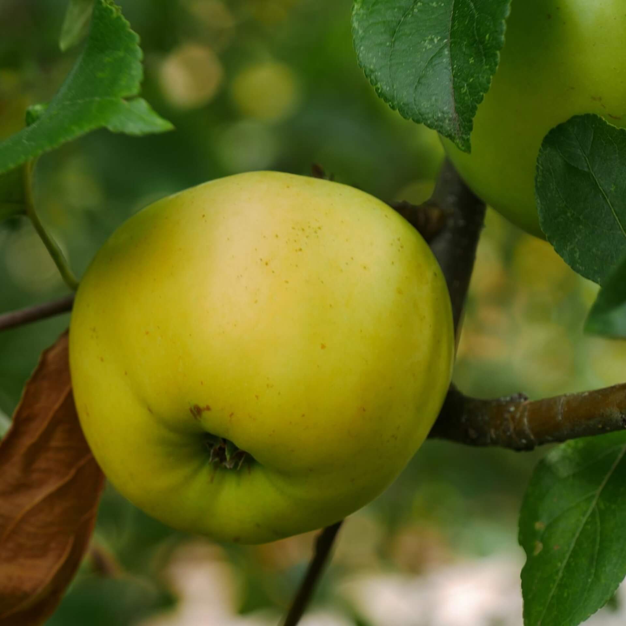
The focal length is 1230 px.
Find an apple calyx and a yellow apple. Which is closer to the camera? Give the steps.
Apple calyx: at (225, 453), depth ~ 25.6 cm
Yellow apple: at (261, 353), depth ~ 22.8 cm
Depths: 22.8 < 25.6
Answer: yellow apple
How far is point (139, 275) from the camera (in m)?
0.241
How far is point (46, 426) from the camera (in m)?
0.279
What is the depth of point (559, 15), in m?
0.235
